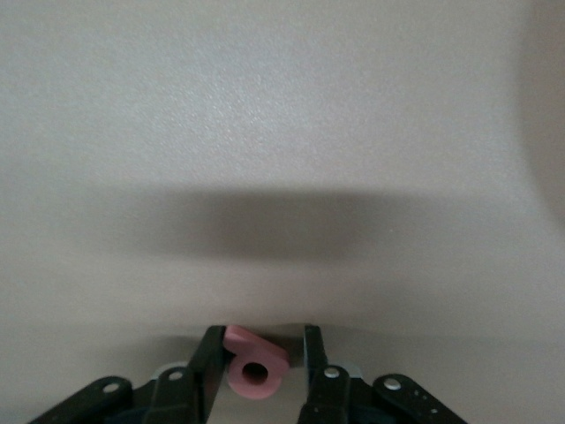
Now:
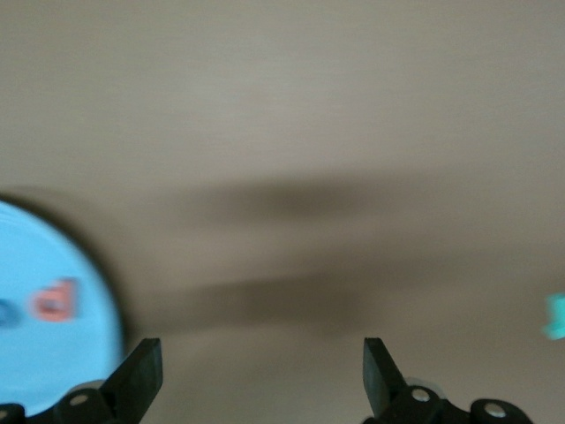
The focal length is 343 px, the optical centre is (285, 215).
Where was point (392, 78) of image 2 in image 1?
[141, 138]
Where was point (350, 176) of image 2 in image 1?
[60, 273]
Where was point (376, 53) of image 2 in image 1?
[120, 95]
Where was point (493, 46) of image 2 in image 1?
[301, 123]
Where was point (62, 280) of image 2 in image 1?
out of view
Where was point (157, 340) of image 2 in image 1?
on the gripper
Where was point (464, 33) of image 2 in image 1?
[260, 94]
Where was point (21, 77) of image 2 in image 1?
out of view
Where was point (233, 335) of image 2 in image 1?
out of view
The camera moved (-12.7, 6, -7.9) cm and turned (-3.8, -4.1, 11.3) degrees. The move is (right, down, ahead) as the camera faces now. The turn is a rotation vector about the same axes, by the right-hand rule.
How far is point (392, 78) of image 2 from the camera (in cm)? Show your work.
In image 1: (141, 138)
Lens distortion: small
With the camera's turn undone = (141, 138) rotated by (3.8, 4.1, -11.3) degrees = (153, 144)
Parallax in x = 153 - 392 = -239 px
Pixels from centre = 153 - 285 = -132 px
Depth = (focal length * move right - pixels from centre * move ahead) / parallax = (343 * (-12.7) - (-132) * (-7.9)) / (-239) = (-4356.1 - 1042.8) / (-239) = -5398.9 / (-239) = 22.6 cm
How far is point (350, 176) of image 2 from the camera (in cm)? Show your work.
In image 1: (60, 273)
Lens distortion: small
With the camera's turn undone = (60, 273) rotated by (3.8, 4.1, -11.3) degrees = (108, 286)
Parallax in x = 108 - 350 = -242 px
Pixels from centre = 108 - 285 = -177 px
Depth = (focal length * move right - pixels from centre * move ahead) / parallax = (343 * (-12.7) - (-177) * (-7.9)) / (-242) = (-4356.1 - 1398.3) / (-242) = -5754.4 / (-242) = 23.8 cm
